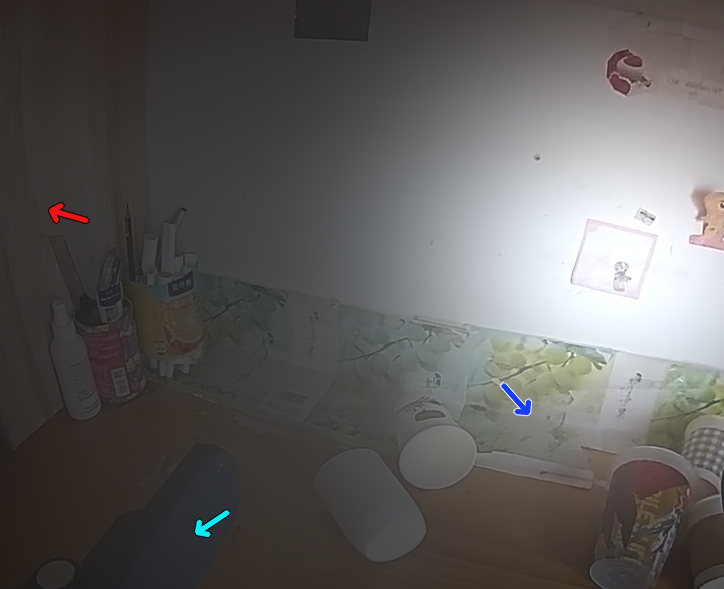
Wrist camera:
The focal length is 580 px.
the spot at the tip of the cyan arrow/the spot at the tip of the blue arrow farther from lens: The spot at the tip of the blue arrow
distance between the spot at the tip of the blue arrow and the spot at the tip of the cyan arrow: 578 mm
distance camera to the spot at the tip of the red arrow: 548 mm
